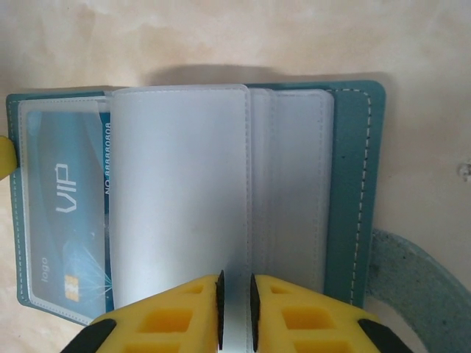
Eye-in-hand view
> Which would a vertical shutter slit moving right-to-left across the frame expose first, the teal closing strap located at (419,279) or the blue VIP card located at (62,213)?
The teal closing strap.
> If the arm adds an item to the left end of the row formed by the teal closing strap located at (419,279) and the blue VIP card located at (62,213), which one does it go next to, the teal closing strap located at (419,279) or the blue VIP card located at (62,213)?
The blue VIP card.
